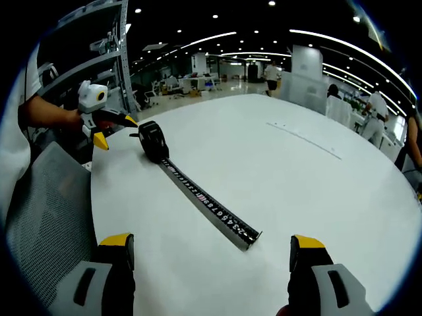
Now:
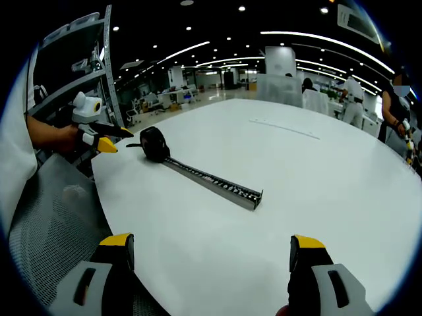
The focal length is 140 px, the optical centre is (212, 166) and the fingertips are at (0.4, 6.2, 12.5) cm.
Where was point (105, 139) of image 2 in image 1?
[99, 135]
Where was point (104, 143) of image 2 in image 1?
[97, 139]
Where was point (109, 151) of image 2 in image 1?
[101, 147]
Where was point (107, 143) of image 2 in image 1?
[100, 140]
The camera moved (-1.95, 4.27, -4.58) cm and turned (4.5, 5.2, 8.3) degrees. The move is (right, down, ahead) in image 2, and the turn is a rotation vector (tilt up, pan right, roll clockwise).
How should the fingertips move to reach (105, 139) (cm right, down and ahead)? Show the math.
In image 1: (99, 135)
Lens distortion: too large to triangulate
Depth ≈ 22.0 cm
Right of the camera ≈ -21.8 cm
Down from the camera ≈ -5.4 cm
From the fingertips = (right, down, depth) - fingertips = (-21.8, -5.4, 22.0) - (0.4, 6.2, 12.5) = (-22.2, -11.6, 9.5) cm
Between the fingers? no
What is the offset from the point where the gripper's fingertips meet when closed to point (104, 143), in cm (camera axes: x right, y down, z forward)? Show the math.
In image 1: (97, 139)
Lens distortion: too large to triangulate
Depth ≈ 21.7 cm
Right of the camera ≈ -21.8 cm
Down from the camera ≈ -4.7 cm
From the fingertips = (right, down, depth) - fingertips = (-21.8, -4.7, 21.7) - (0.4, 6.2, 12.5) = (-22.2, -10.9, 9.2) cm
Between the fingers? no
